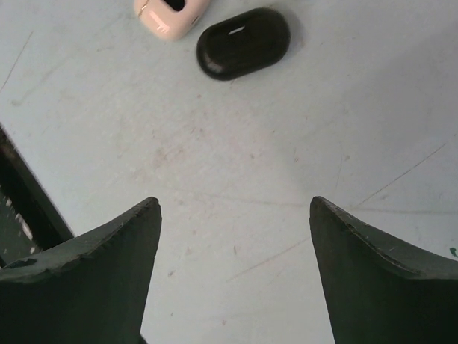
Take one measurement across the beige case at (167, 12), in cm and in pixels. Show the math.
Real size ≈ 4.7 cm
Edges: (135, 12), (203, 12)
Size in pixels = 203 − 135 = 68 px
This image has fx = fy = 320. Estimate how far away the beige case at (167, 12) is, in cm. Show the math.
Depth = focal length × real size / size in pixels = 320 × 4.7 / 68 = 22.1 cm
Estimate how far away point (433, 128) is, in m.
0.223
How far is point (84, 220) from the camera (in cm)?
27.3
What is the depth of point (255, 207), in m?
0.248
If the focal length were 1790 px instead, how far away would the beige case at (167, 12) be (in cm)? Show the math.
Depth = focal length × real size / size in pixels = 1790 × 4.7 / 68 = 123.7 cm
